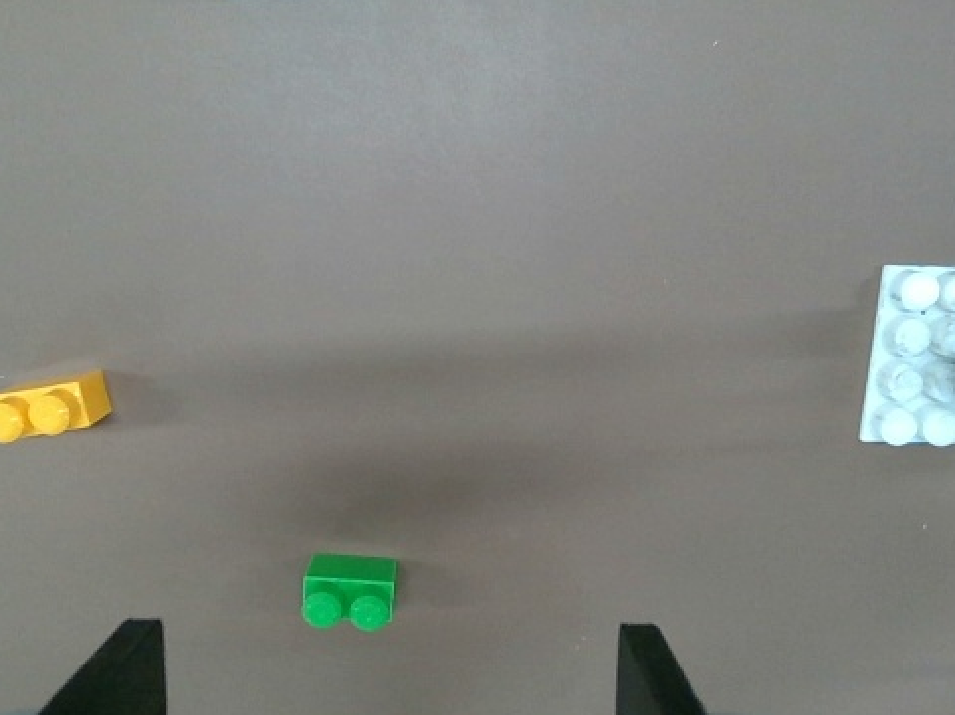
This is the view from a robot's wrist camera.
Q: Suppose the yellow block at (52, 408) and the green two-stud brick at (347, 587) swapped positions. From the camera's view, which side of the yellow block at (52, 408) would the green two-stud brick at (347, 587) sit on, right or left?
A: left
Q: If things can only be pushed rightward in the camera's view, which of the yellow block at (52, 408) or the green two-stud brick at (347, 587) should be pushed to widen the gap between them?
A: the green two-stud brick
